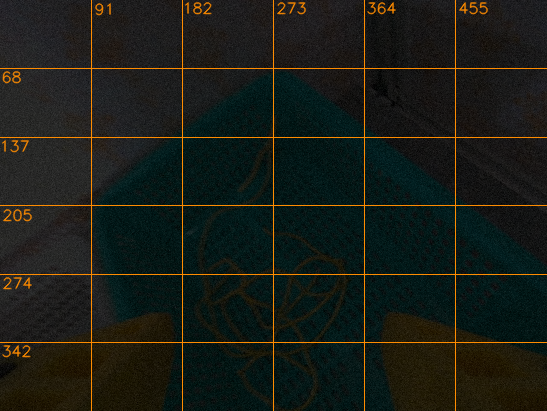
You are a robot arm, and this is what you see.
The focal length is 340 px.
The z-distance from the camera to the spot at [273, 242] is 37.8cm.
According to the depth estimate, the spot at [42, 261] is 34.0cm from the camera.
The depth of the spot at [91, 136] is 33.5cm.
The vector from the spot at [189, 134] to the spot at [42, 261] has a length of 19.9cm.
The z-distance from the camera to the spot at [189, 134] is 36.1cm.
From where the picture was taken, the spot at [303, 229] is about 37.3cm away.
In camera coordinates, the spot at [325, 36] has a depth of 39.7cm.
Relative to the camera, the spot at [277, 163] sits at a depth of 42.6cm.
